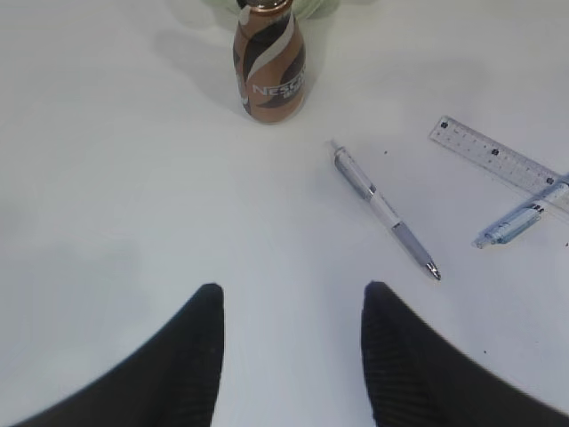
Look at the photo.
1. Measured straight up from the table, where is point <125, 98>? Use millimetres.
approximately 0 mm
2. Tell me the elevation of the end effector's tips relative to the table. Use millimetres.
approximately 241 mm
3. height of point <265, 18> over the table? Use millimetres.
approximately 130 mm
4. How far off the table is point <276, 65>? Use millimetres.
approximately 88 mm
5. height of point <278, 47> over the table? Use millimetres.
approximately 103 mm
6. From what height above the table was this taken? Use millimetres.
approximately 366 mm
